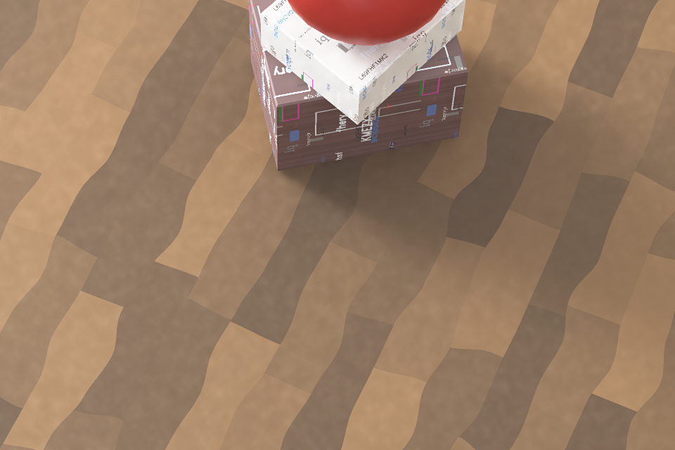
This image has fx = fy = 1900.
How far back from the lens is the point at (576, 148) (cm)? 88.8
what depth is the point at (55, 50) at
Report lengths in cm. 90.7
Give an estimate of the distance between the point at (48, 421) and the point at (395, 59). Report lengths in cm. 21.6
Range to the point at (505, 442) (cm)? 82.0
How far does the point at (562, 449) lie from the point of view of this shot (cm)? 81.9
